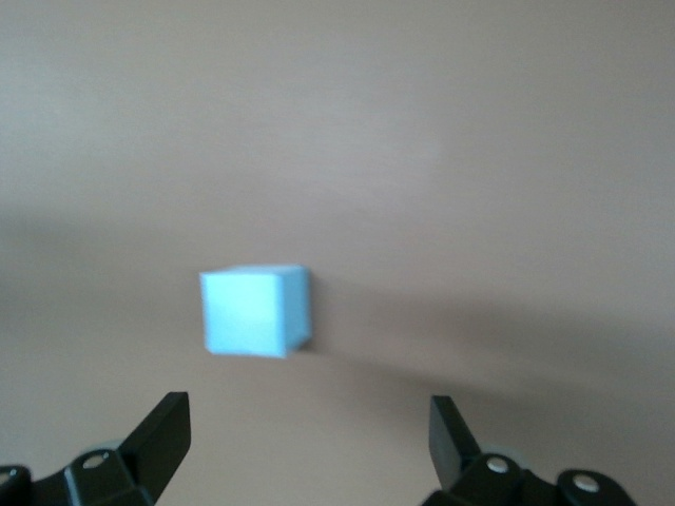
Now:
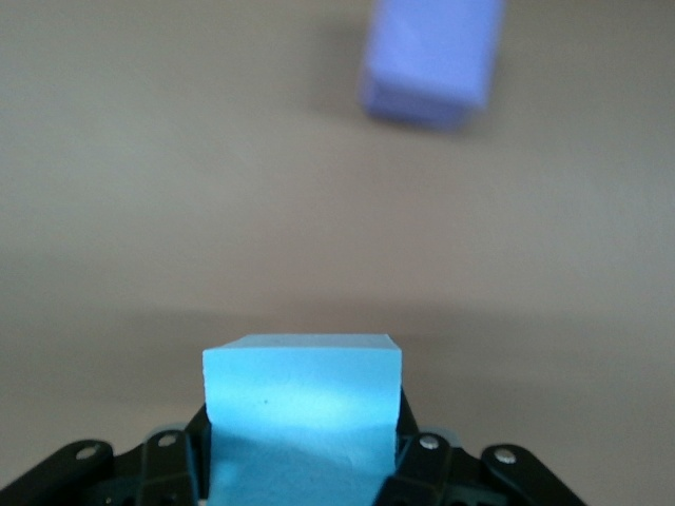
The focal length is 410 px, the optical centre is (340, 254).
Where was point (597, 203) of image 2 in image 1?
out of view
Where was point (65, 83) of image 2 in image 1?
[615, 134]
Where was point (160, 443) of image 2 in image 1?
on the gripper
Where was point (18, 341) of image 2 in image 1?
[543, 355]
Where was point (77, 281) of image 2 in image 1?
[603, 310]
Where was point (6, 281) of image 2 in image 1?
[539, 305]
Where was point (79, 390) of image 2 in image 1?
[592, 404]
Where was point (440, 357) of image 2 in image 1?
out of view
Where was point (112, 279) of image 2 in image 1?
[638, 310]
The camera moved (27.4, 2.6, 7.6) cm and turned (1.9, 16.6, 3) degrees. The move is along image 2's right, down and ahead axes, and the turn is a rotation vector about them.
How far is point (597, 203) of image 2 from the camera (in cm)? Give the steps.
In image 1: out of view, so can't triangulate
Estimated depth ≈ 28.4 cm
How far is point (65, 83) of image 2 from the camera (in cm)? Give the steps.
In image 1: (615, 134)
Lens distortion: small
With the camera's turn undone = (615, 134) rotated by (-1.9, -16.6, -3) degrees = (461, 154)
Disparity in x = 461 - 65 = 396 px
Pixels from centre = 461 - 340 = 121 px
Depth = (focal length · move right - pixels from centre · move ahead) / disparity = (410 · 27.4 - 121 · 7.6) / 396 = (11234 - 919.6) / 396 = 10314.4 / 396 = 26.0 cm
